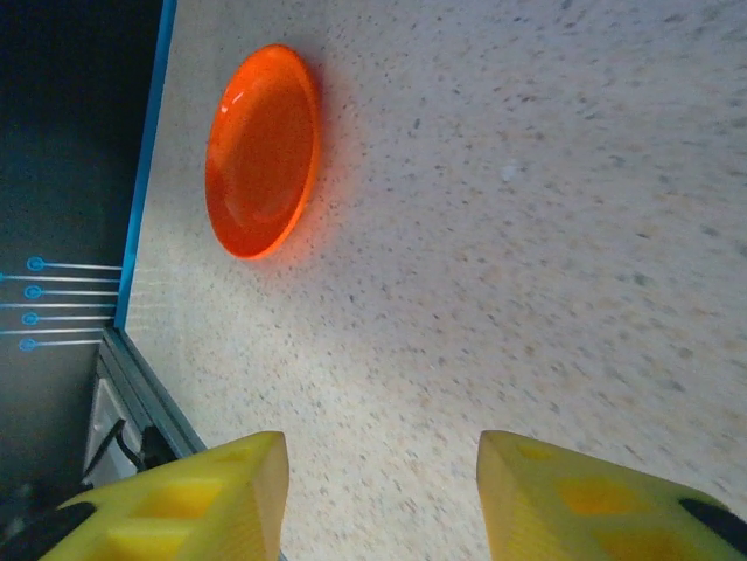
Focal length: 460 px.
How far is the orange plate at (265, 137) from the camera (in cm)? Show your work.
Real span ≈ 14.7 cm
Edge pixels: (263, 48), (263, 256)
Span in pixels = 256 − 48 = 208 px
Distance from the camera = focal length × real span / span in pixels = 460 × 14.7 / 208 = 32.5 cm
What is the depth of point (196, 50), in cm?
44.8
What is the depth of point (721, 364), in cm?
14.7
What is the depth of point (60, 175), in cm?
53.8
